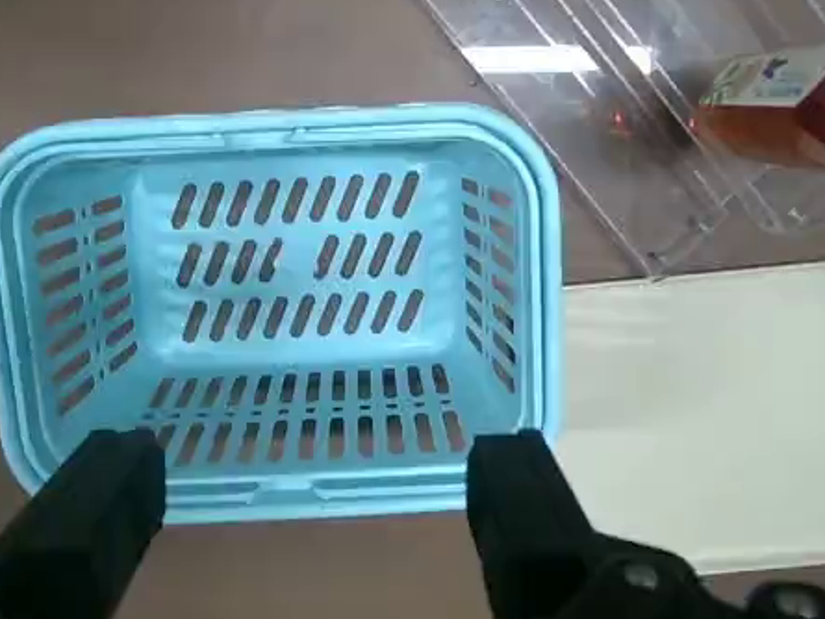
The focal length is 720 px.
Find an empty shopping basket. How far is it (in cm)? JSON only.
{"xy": [266, 308], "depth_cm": 57.8}
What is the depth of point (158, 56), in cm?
55.1
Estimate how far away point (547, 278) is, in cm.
39.6
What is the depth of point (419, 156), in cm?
55.8
